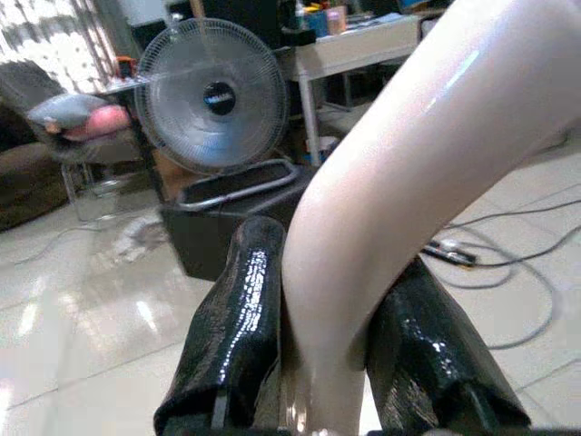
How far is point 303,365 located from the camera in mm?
71

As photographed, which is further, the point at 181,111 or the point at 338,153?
the point at 181,111

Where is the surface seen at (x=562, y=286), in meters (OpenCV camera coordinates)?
(0.725, 0.197, 0.981)

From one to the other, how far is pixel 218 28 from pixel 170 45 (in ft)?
0.461

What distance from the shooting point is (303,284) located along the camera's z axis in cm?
6.4

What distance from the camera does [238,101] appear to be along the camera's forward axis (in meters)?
1.054

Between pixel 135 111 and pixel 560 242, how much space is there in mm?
1418

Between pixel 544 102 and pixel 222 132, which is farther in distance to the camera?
pixel 222 132

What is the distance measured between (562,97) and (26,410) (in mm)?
1276

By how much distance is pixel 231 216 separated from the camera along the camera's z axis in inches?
41.77

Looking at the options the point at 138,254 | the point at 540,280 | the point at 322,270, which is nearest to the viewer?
the point at 322,270

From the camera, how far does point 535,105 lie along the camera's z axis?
7.8 cm

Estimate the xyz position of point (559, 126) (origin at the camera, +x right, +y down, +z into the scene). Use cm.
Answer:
(6.1, -2.0, 8.4)

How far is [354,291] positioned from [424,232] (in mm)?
15

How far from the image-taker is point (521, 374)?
2.683ft

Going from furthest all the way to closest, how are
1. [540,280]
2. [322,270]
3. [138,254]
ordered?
[138,254]
[540,280]
[322,270]

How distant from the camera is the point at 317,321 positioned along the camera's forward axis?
6.5 centimetres

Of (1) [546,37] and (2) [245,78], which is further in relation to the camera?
(2) [245,78]

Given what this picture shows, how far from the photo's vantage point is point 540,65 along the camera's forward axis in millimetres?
75

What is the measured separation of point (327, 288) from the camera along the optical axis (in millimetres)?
63

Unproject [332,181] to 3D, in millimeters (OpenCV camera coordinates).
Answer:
(7, -5, 62)

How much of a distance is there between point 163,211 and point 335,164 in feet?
3.894
